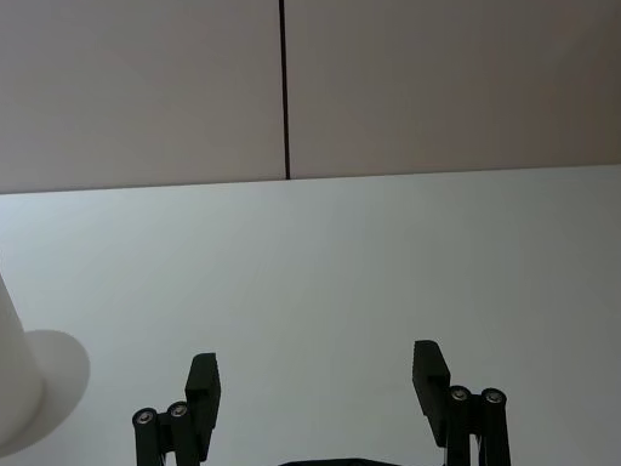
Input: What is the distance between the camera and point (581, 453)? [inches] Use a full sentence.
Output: In this image, the depth of point (581, 453) is roughly 11.3 in.
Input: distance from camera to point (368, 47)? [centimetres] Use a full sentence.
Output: Measured from the camera, point (368, 47) is 39.8 cm away.
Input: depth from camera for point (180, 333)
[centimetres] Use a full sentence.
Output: The z-distance from the camera to point (180, 333) is 33.9 cm.
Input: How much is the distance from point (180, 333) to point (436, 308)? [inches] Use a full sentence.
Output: Between point (180, 333) and point (436, 308), the distance is 7.4 in.
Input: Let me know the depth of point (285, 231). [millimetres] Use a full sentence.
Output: Point (285, 231) sits 420 mm from the camera.
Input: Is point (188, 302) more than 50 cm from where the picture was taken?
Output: No.
